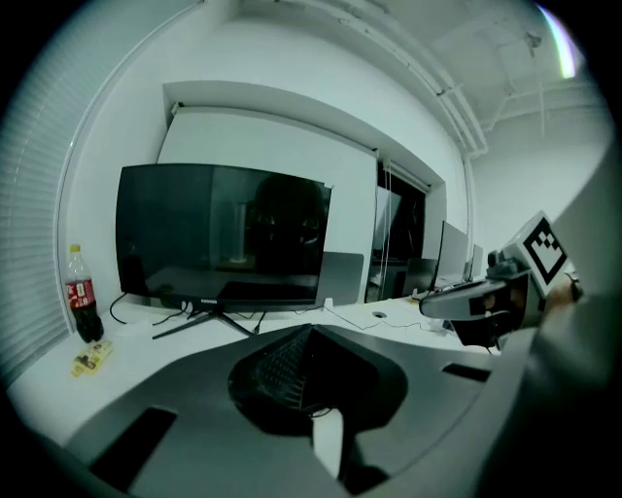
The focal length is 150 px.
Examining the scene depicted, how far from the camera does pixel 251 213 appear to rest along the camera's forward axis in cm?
34.1

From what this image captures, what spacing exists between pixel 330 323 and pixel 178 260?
517 millimetres

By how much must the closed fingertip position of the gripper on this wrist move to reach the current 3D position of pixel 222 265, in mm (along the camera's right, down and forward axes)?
(-234, -15, 228)

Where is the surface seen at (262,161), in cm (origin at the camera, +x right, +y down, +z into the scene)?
(-23.9, -43.6, 64.4)

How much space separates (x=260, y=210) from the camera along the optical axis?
0.347 metres

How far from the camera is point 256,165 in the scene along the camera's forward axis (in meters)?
0.634

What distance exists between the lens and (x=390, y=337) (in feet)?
1.373

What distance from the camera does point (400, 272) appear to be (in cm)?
128.6

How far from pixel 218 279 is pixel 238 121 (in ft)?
2.632

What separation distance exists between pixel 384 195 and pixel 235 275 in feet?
3.919

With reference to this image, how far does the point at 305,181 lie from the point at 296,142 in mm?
525

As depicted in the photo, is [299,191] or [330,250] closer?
[299,191]

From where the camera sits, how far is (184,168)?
26.7 centimetres

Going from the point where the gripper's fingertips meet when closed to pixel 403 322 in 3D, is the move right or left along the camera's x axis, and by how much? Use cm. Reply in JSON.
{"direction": "right", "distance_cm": 37.1}

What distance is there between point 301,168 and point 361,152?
18.48 inches

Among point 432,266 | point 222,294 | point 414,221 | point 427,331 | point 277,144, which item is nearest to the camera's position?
point 222,294

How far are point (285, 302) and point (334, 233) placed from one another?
0.514m

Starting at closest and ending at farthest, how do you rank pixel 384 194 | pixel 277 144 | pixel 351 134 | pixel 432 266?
1. pixel 277 144
2. pixel 351 134
3. pixel 432 266
4. pixel 384 194

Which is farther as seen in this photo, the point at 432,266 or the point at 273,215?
the point at 432,266

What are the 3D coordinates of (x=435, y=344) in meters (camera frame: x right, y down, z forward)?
(0.415, 0.317, 0.348)

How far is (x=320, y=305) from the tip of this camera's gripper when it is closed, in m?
0.508

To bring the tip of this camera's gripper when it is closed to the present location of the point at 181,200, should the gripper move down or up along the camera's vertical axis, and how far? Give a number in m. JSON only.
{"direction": "up", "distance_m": 0.173}

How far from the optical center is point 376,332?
45.0 cm

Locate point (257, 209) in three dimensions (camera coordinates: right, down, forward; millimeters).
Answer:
(-134, -100, 343)

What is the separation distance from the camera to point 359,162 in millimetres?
852

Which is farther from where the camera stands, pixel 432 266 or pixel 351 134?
pixel 432 266

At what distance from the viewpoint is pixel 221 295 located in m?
0.349
